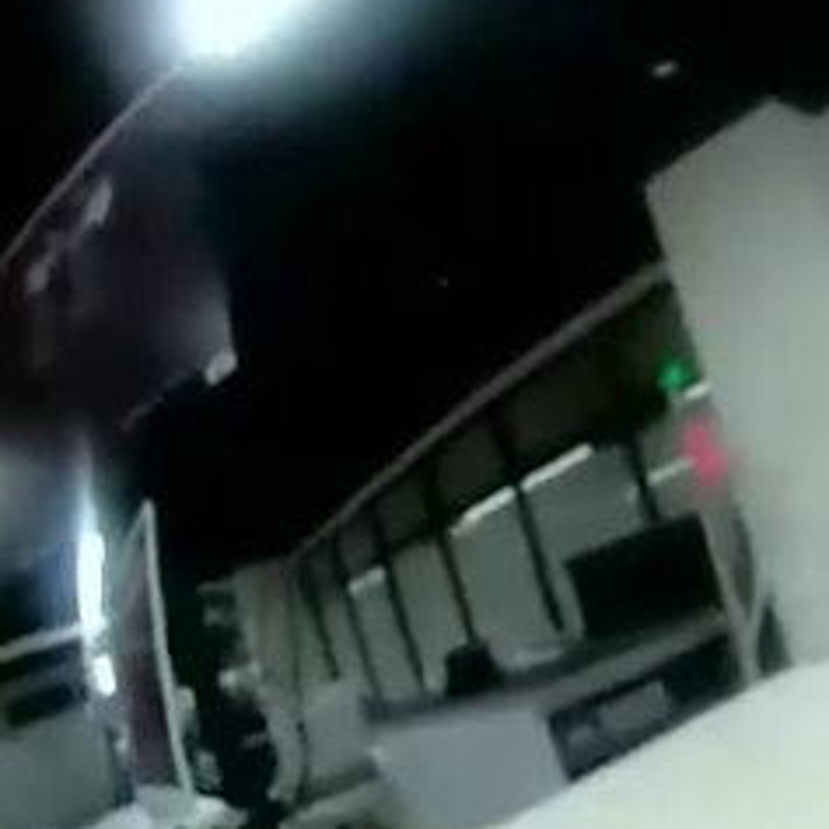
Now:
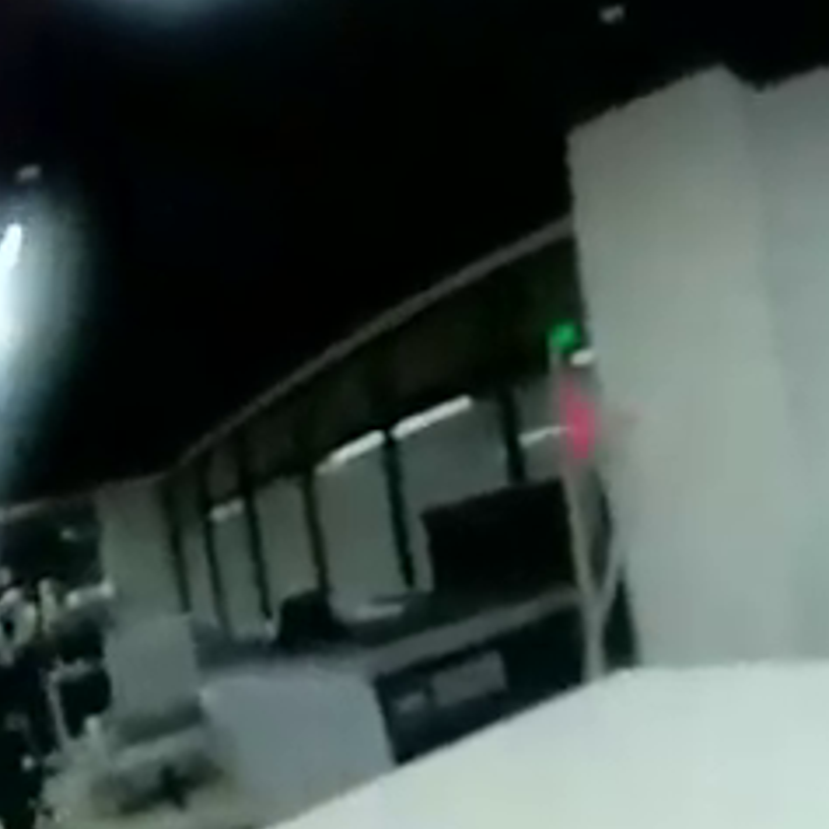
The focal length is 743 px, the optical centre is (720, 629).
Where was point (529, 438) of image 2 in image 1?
[657, 477]
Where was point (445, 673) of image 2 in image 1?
[611, 704]
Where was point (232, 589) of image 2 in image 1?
[381, 656]
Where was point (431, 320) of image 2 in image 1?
[544, 377]
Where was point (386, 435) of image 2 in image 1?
[515, 491]
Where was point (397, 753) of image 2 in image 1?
[568, 778]
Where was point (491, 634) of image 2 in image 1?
[651, 664]
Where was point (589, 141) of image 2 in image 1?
[666, 189]
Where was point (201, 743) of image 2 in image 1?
[374, 798]
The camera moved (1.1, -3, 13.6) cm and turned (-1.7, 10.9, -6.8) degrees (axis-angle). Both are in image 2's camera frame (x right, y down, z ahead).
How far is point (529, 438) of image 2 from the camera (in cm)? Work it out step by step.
In image 1: (657, 477)
Lens distortion: too large to triangulate
Depth ~ 347.2 cm
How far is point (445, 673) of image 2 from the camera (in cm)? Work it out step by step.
In image 1: (611, 704)
Lens distortion: too large to triangulate
Depth ~ 210.9 cm
